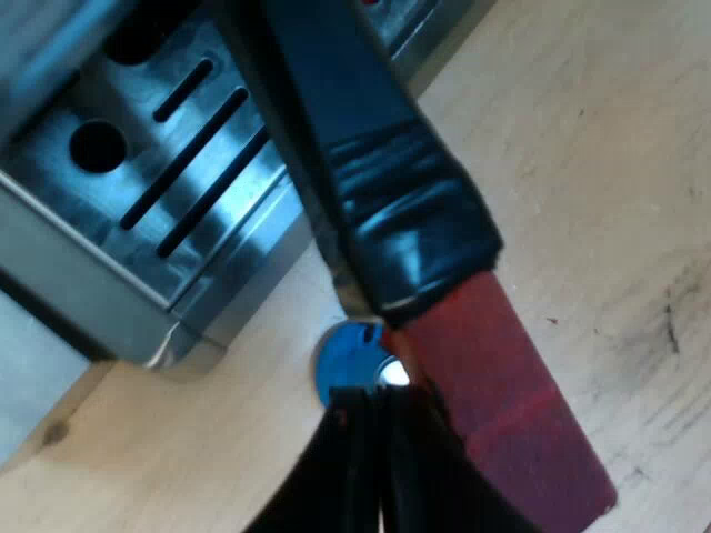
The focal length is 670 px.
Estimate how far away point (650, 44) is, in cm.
33.9
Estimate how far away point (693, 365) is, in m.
0.328
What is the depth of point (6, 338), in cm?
22.5
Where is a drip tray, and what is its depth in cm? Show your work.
Location: (159, 222)
Endpoints: (52, 97), (262, 298)
Span in the image = sqrt((262 - 52)^2 + (298 - 97)^2) = 291 px
Real span ≈ 10.1 cm
Distance from the camera = focal length * real span / span in the image = 670 * 10.1 / 291 = 23.3 cm
